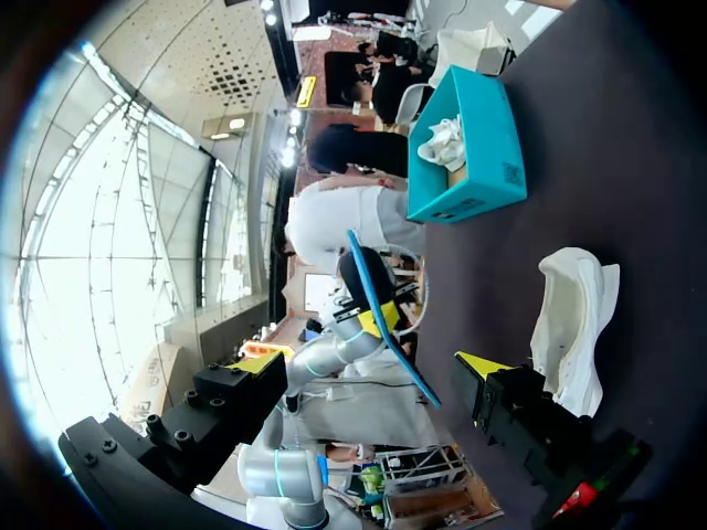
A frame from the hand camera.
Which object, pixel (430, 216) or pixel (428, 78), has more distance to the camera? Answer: pixel (428, 78)
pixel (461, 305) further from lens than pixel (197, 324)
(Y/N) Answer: N
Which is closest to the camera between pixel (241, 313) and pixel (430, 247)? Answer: pixel (430, 247)
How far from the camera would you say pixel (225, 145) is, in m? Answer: about 4.78 m
